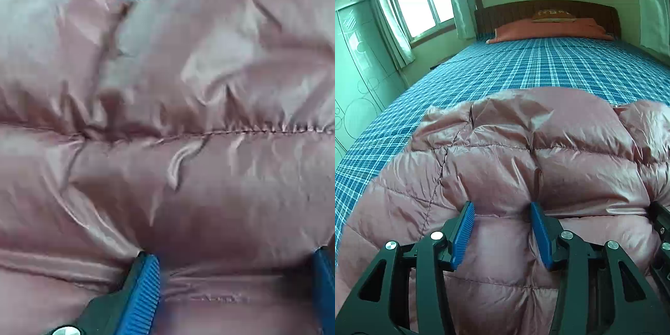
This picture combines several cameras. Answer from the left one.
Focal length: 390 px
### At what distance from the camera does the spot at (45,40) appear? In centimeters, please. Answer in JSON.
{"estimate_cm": 14.1}

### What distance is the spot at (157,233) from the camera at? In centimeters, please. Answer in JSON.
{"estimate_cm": 11.3}

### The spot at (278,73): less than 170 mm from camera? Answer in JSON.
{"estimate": true}

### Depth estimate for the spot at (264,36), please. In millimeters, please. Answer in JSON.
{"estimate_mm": 132}

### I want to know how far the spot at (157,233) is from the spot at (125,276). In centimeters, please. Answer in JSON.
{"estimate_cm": 1.6}

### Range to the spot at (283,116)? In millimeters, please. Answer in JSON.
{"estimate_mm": 118}

